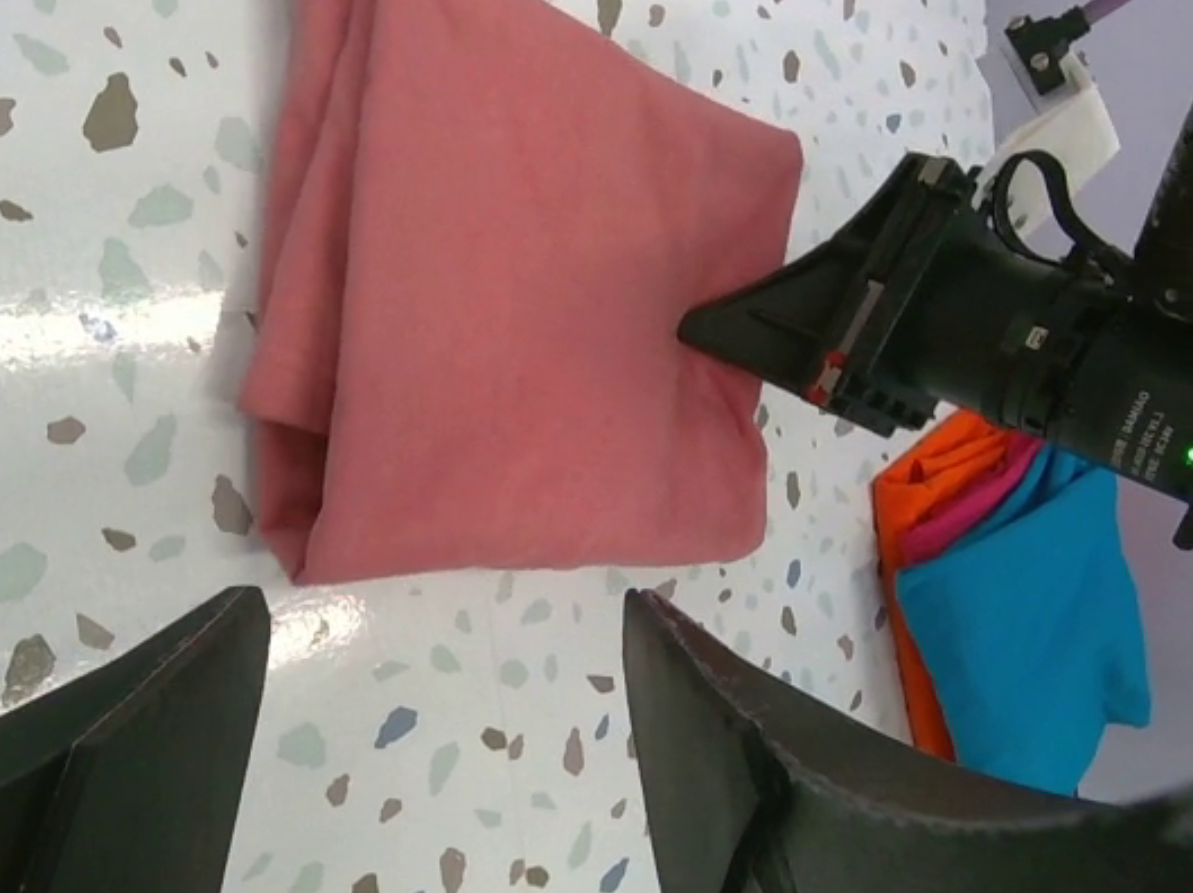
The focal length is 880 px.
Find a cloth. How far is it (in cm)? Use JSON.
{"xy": [504, 208], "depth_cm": 32.8}
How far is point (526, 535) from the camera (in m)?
0.335
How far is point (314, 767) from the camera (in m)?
0.302
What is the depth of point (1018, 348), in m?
0.289
